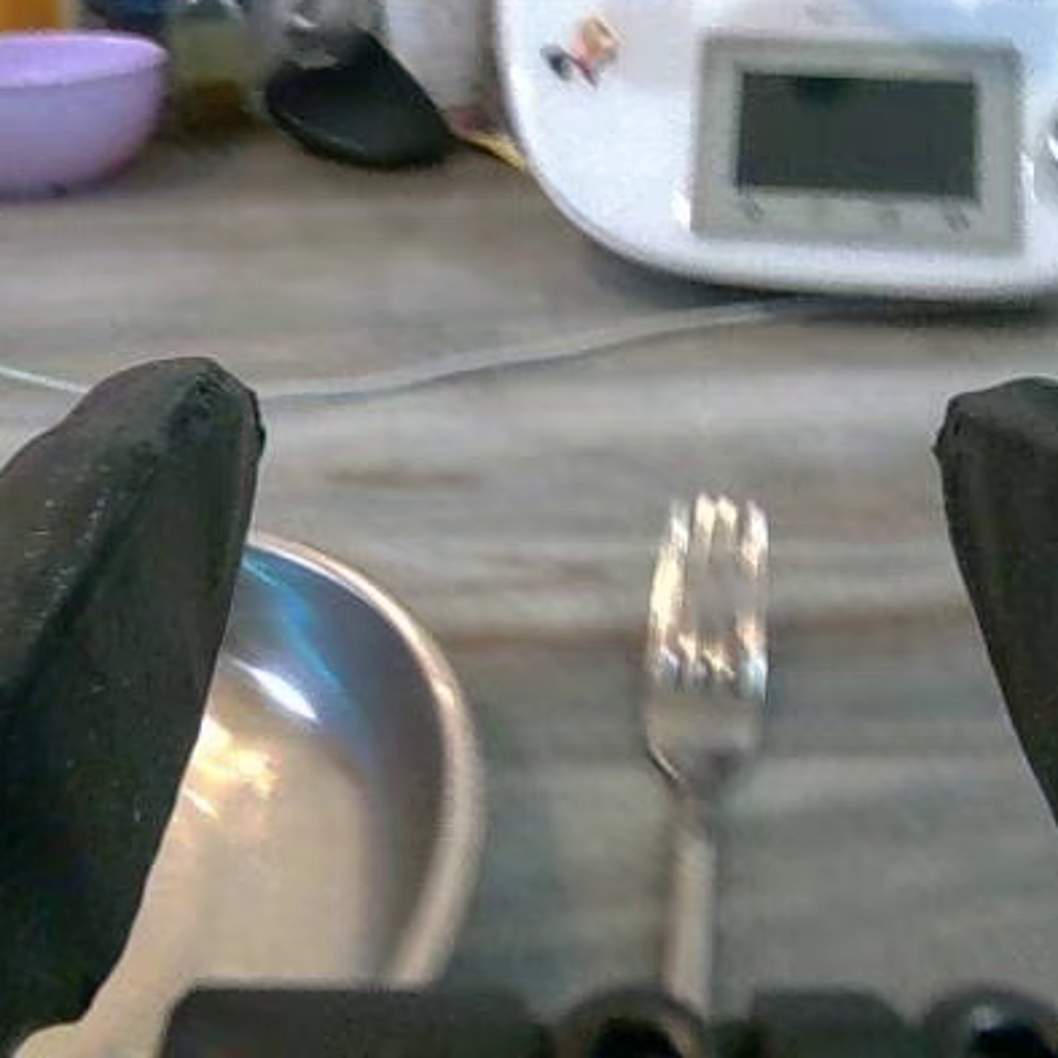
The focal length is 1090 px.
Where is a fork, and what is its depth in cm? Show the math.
Location: (704, 675)
Opposite edges: (650, 751), (746, 757)
Apparent span = sqrt((746 - 650)^2 + (757 - 751)^2) = 96 px
Real span: about 1.9 cm
Distance from the camera = focal length * real span / apparent span = 1090 * 1.9 / 96 = 21.6 cm
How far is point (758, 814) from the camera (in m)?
0.198
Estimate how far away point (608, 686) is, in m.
0.227
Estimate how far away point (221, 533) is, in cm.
9.1
